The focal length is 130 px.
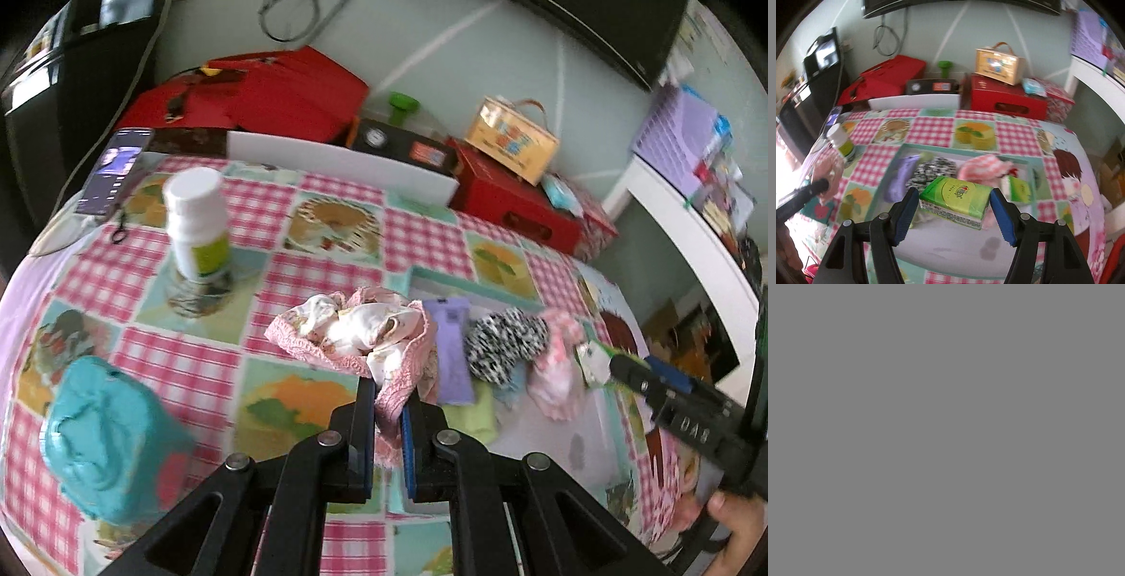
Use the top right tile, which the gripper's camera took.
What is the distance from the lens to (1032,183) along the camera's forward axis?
0.728 ft

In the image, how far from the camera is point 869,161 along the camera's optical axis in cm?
30.4

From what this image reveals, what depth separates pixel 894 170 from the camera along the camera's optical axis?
0.27 m

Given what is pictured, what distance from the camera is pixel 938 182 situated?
0.12 meters

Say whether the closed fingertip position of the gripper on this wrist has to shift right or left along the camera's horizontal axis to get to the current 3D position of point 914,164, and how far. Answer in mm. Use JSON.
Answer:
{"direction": "left", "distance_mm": 74}

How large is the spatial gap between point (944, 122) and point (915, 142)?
0.10m

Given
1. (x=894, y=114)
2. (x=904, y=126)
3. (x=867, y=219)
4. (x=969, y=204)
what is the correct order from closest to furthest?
(x=969, y=204) → (x=867, y=219) → (x=904, y=126) → (x=894, y=114)

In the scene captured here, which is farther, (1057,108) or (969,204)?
(1057,108)

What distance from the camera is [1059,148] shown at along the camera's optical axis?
305mm

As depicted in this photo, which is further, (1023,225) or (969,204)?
(969,204)

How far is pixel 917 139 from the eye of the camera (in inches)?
13.58

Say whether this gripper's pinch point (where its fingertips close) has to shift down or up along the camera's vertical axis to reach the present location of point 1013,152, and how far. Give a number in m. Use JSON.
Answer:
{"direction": "up", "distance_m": 0.041}

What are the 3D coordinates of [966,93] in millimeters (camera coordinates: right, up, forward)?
(67, 300, 610)

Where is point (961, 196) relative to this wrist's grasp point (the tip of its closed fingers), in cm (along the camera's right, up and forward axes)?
(0.6, 0.2, -2.2)

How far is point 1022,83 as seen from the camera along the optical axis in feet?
1.61

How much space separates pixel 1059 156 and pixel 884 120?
555mm

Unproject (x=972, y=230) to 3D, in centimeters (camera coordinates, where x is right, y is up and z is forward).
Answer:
(3.3, -12.8, 19.8)

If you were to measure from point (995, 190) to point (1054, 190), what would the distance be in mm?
239

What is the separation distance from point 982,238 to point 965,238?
29mm

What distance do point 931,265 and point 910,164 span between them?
0.19 metres

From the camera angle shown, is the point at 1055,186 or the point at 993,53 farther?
the point at 993,53

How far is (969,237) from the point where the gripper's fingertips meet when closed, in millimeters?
121

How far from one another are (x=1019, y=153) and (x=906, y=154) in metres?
0.27

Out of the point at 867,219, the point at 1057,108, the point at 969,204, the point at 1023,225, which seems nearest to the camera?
the point at 1023,225

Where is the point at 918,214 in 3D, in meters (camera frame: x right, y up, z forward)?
(-0.058, -0.101, 0.205)

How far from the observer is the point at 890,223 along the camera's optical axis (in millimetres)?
66

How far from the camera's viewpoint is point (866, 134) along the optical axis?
373 millimetres
